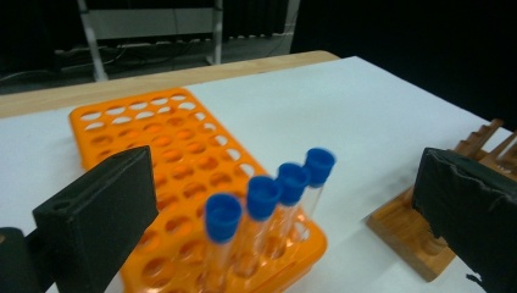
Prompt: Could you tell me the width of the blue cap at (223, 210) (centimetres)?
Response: 1.4 centimetres

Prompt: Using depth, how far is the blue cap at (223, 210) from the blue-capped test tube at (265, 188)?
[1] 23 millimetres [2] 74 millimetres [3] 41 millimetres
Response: [1]

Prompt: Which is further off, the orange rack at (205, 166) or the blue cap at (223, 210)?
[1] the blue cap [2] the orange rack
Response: [2]

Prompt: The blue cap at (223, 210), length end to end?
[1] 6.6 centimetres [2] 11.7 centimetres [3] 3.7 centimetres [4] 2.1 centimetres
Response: [4]

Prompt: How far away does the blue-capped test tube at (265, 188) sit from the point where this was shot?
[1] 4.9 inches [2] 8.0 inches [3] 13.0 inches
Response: [1]

